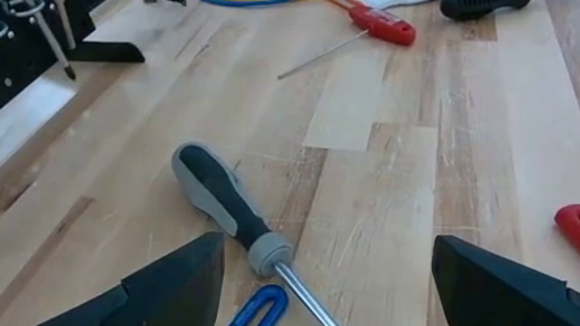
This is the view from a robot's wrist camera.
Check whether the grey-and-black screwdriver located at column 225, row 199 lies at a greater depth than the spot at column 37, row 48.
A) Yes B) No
B) No
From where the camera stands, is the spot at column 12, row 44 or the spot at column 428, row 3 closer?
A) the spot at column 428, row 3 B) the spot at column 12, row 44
B) the spot at column 12, row 44
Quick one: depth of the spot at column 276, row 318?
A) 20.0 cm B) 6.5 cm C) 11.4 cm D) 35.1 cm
A) 20.0 cm
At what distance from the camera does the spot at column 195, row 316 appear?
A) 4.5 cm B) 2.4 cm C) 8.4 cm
C) 8.4 cm
